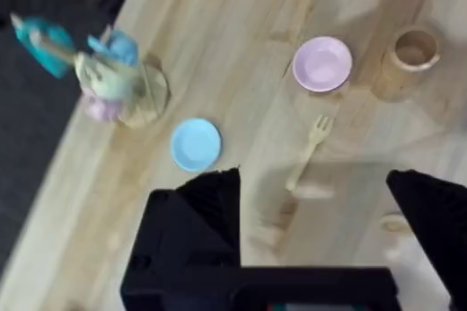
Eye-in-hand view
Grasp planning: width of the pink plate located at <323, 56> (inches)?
3.1 in
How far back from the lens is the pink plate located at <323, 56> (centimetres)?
45.8 cm
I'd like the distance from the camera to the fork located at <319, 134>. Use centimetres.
44.9 cm
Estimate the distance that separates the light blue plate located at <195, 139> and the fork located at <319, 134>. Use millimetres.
183 mm
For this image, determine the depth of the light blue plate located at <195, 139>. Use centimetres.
49.5 cm
